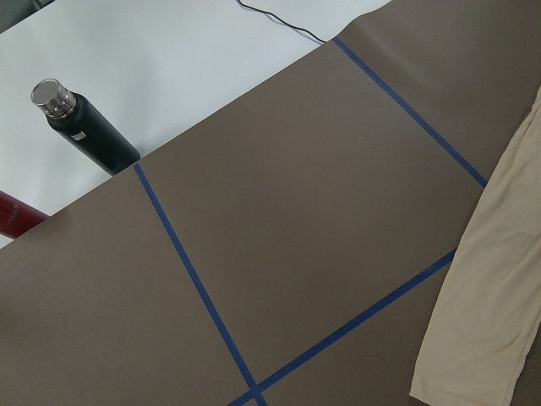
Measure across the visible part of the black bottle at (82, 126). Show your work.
Real size: about 6.8 cm
Edge pixels: (69, 141), (98, 111)
Apparent size = sqrt((98 - 69)^2 + (141 - 111)^2) = 42 px
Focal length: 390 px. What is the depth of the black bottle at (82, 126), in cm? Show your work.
Distance = focal length * real size / apparent size = 390 * 6.8 / 42 = 63.1 cm
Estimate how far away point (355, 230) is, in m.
0.54
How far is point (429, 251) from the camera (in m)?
0.51
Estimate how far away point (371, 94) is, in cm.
61.9
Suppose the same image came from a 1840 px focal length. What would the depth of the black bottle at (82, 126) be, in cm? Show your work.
Distance = focal length * real size / apparent size = 1840 * 6.8 / 42 = 297.9 cm
